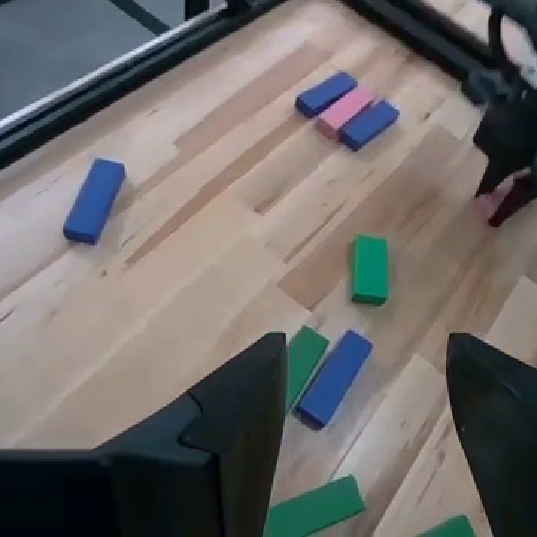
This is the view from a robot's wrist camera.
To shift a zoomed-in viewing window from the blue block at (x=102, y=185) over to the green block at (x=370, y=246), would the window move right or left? right
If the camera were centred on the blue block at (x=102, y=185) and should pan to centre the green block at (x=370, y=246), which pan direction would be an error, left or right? left
